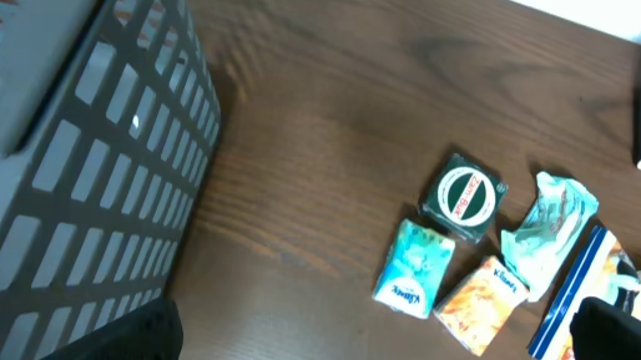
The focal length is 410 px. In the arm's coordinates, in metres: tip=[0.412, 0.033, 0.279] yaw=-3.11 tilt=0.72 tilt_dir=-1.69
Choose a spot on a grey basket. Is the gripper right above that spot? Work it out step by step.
Grey basket: at (97, 108)
Where the gripper would land: (332, 294)
Offset right in the picture ≈ -0.104 m
Offset up in the picture ≈ 0.076 m
Picture right, in the arm's axes = (cos(yaw), sin(yaw)) = (cos(-3.11), sin(-3.11)) = (-1.000, -0.032)
Picture up, in the arm's axes = (-sin(yaw), cos(yaw)) = (0.032, -1.000)
Move = offset right · picture right + offset up · picture up = -0.104 · (-1.000, -0.032) + 0.076 · (0.032, -1.000) = (0.106, -0.073) m
New position = tip + move = (0.412, 0.033) + (0.106, -0.073) = (0.518, -0.040) m
Distance to move = √(0.106² + (-0.073)²) = 0.129 m
Lined up (within 0.02 m)? 0.129 ≥ 0.02, so no
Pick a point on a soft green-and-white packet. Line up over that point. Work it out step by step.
Soft green-and-white packet: at (535, 247)
Where the gripper would land: (332, 294)
Offset right in the picture ≈ 0.178 m
Offset up in the picture ≈ 0.041 m
Picture right, in the arm's axes = (cos(yaw), sin(yaw)) = (cos(-3.11), sin(-3.11)) = (-1.000, -0.032)
Picture up, in the arm's axes = (-sin(yaw), cos(yaw)) = (0.032, -1.000)
Move = offset right · picture right + offset up · picture up = 0.178 · (-1.000, -0.032) + 0.041 · (0.032, -1.000) = (-0.177, -0.047) m
New position = tip + move = (0.412, 0.033) + (-0.177, -0.047) = (0.235, -0.014) m
Distance to move = √((-0.177)² + (-0.047)²) = 0.183 m
Lined up to begin with (within 0.02 m)? 0.183 ≥ 0.02, so no
